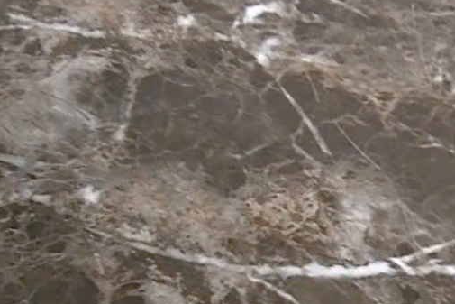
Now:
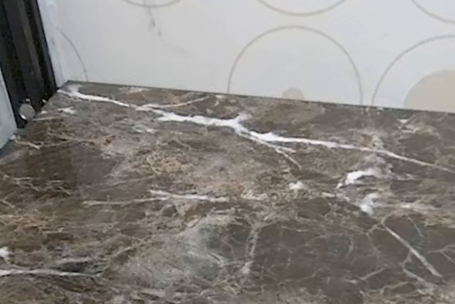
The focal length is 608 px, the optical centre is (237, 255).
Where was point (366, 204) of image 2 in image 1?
[263, 53]
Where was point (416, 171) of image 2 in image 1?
[324, 11]
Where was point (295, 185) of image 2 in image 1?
[185, 20]
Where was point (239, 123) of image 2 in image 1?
out of view
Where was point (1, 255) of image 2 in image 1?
out of view
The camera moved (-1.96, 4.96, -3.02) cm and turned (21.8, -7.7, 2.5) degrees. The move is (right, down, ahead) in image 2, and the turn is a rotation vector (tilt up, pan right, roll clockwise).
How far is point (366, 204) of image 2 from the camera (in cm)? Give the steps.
Same point in image 1: (263, 53)
Lens distortion: small, but non-square pixels can throw off triangulation
Estimated depth ≈ 34.0 cm
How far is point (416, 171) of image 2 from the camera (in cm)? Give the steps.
Same point in image 1: (324, 11)
Lens distortion: small, but non-square pixels can throw off triangulation
Estimated depth ≈ 36.2 cm
